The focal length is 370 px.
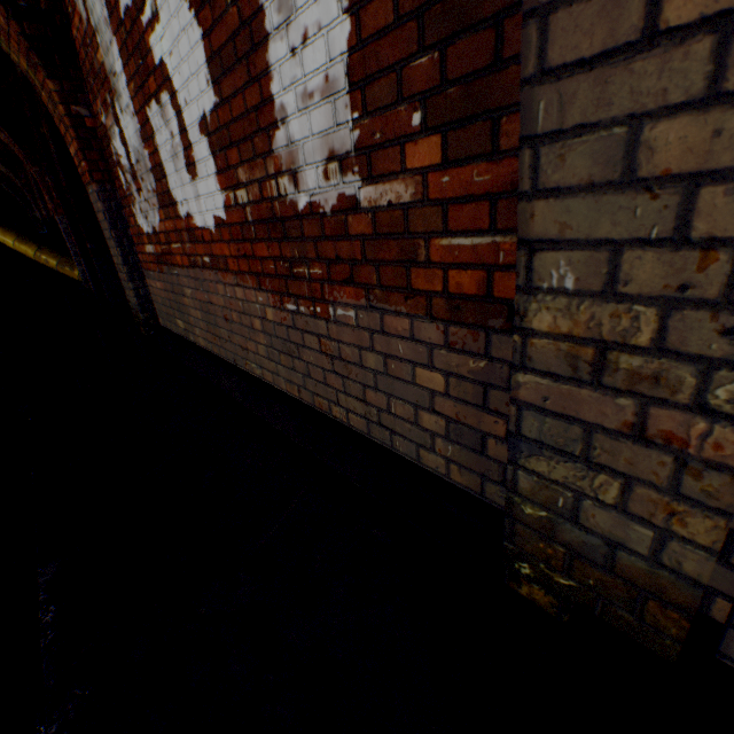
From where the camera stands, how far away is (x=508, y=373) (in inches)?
43.4

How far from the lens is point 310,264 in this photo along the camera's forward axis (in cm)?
169

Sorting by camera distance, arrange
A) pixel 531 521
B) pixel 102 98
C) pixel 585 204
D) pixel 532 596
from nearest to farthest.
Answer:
pixel 585 204, pixel 531 521, pixel 532 596, pixel 102 98

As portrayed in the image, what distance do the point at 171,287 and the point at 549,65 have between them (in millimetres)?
3709

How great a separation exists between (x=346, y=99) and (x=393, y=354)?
2.94 ft

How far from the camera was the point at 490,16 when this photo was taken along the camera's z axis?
0.84 meters

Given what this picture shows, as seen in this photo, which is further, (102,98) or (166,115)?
(102,98)

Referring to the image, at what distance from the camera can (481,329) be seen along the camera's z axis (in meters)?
1.13

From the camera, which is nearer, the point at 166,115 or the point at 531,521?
the point at 531,521

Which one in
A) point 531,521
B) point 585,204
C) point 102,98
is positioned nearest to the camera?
point 585,204

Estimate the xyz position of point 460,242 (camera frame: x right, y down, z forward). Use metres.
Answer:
(0.28, -0.37, 1.08)

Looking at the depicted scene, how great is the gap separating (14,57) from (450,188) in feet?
16.8

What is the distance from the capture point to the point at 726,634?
0.80m

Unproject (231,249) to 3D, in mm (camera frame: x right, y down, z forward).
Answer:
(-845, -731, 2281)

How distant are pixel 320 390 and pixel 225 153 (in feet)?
4.45

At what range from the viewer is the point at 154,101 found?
7.95ft

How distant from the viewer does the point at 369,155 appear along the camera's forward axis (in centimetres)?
123

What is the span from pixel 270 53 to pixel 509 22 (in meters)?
1.04

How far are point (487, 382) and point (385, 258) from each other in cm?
57

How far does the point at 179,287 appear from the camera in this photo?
3.38 metres

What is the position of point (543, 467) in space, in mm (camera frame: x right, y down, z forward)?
(434, 247, 904)

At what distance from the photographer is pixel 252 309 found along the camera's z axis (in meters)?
2.33

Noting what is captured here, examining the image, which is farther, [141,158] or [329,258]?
[141,158]
